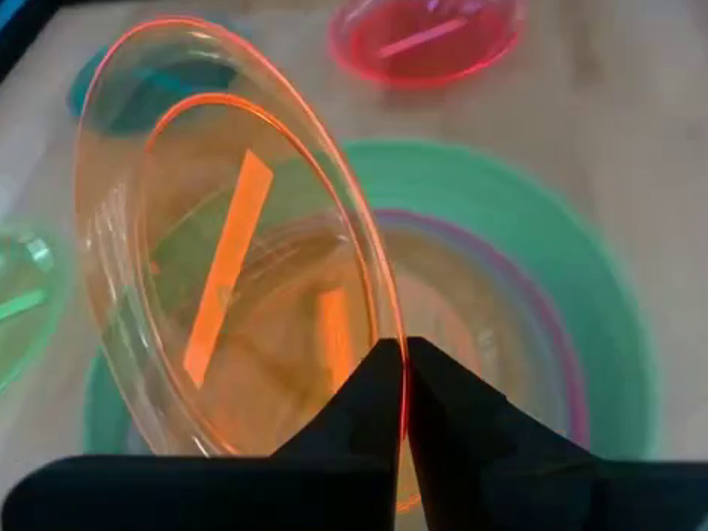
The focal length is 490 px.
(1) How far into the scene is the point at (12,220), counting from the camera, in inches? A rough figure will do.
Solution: That's 14 inches.
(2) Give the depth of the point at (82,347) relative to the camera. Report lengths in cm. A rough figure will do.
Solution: Its depth is about 29 centimeters.
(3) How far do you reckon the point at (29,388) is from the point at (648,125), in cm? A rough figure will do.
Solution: About 42 centimeters apart.
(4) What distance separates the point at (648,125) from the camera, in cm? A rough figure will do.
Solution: 32 centimeters.
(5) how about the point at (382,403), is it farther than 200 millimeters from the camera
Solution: no
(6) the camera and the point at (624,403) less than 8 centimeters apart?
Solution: no
